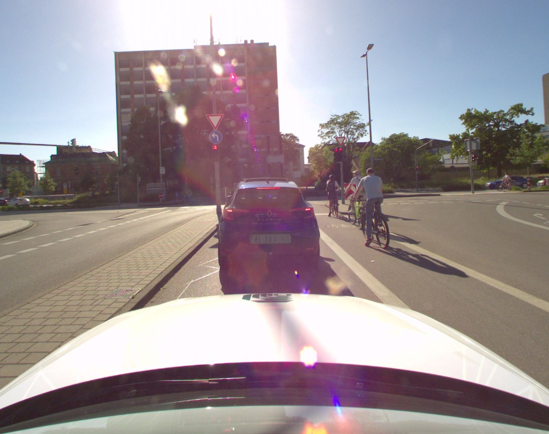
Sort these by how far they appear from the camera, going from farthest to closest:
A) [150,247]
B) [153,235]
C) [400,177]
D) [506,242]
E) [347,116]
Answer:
[347,116] > [400,177] > [153,235] > [506,242] > [150,247]

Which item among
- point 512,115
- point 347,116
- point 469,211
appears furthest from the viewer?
point 347,116

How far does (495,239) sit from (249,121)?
246 ft

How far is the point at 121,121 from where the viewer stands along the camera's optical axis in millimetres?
75437

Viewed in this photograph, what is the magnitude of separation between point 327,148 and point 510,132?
41.3 m

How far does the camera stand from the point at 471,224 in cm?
995

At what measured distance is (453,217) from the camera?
1156 centimetres

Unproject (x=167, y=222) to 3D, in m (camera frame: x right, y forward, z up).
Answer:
(-4.33, 12.07, -0.21)

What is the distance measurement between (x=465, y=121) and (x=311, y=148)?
122ft

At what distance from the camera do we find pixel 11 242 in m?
9.34

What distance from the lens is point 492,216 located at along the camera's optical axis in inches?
456

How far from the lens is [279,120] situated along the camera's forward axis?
77.5m

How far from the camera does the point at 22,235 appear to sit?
433 inches

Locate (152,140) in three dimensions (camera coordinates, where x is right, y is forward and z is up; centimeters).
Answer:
(-2104, 4947, 1285)

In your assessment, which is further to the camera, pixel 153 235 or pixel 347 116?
pixel 347 116

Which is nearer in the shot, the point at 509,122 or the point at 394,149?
the point at 394,149

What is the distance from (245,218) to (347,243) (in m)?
3.33

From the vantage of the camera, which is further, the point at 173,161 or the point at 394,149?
the point at 173,161

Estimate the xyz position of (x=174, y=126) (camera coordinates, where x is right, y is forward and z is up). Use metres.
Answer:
(-16.57, 47.64, 14.75)

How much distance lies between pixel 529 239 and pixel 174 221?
11349mm

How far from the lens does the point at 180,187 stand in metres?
65.6

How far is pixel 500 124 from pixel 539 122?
5.58 metres

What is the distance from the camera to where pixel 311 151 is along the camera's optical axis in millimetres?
78293
